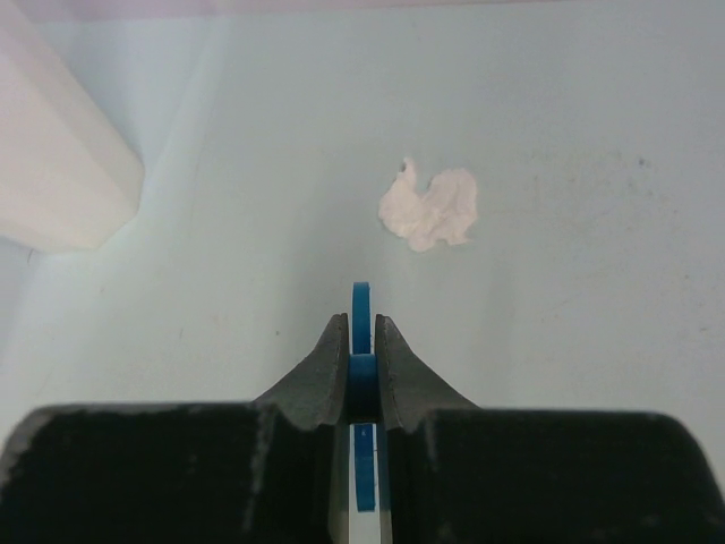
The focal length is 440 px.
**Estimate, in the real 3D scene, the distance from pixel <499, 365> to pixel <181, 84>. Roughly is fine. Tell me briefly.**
Roughly 53 centimeters in a straight line.

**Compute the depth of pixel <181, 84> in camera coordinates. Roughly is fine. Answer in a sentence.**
Pixel <181, 84> sits about 59 centimeters away.

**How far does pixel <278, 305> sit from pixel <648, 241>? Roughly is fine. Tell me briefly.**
Straight line: 36 centimeters.

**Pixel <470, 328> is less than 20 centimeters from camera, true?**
Nope

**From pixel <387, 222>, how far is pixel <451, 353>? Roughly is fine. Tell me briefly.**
Estimated: 15 centimeters.

